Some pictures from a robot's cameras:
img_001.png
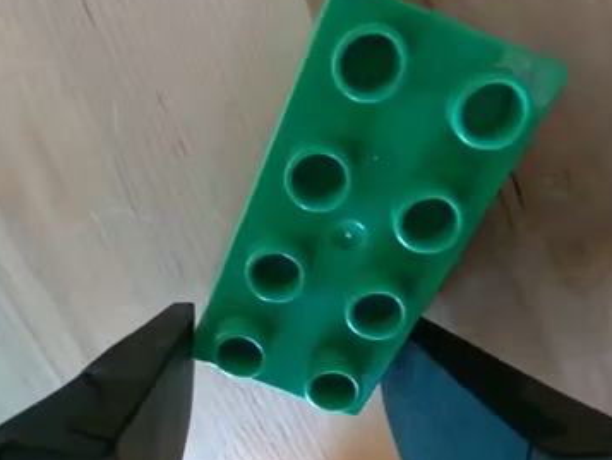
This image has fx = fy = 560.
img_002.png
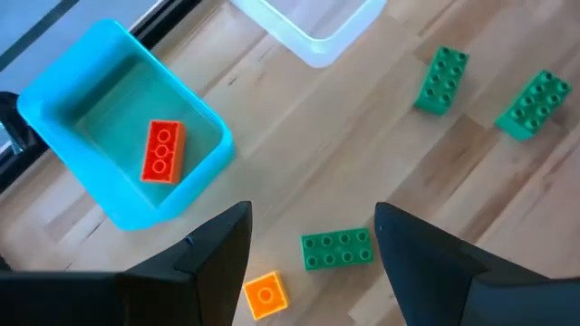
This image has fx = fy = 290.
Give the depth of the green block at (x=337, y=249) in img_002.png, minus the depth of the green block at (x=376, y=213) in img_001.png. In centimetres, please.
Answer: 18.9
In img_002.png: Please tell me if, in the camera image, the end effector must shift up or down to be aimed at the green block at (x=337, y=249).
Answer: down
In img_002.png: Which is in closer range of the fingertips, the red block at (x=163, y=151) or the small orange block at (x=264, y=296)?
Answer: small orange block
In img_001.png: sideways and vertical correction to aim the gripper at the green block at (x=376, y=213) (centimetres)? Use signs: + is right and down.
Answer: (+0.8, -3.2)
